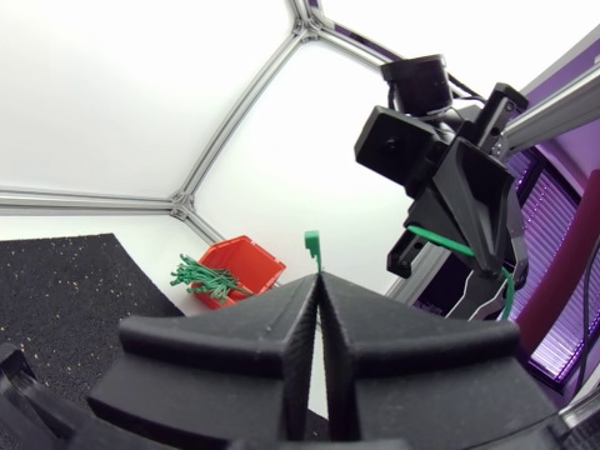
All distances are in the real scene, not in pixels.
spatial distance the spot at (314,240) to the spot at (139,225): 0.70 m
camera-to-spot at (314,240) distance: 0.11 m
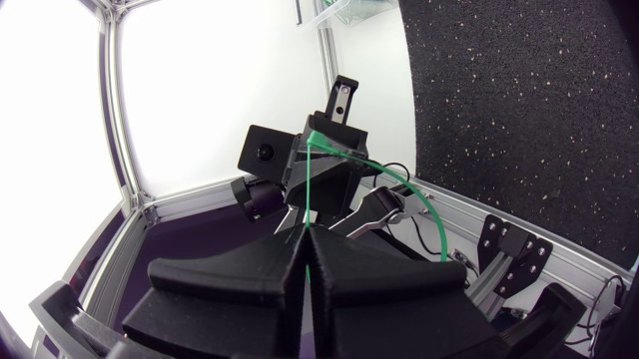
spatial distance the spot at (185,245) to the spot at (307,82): 2.04 m
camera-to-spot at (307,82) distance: 0.76 m
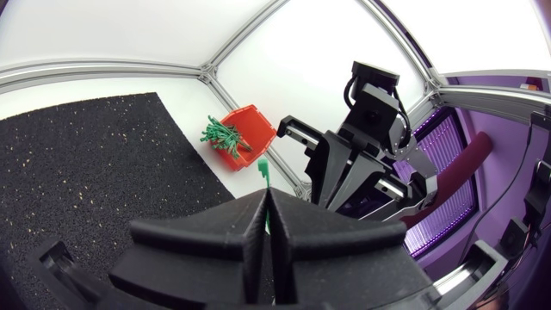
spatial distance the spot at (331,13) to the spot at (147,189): 0.84 m
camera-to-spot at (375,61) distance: 0.64 m
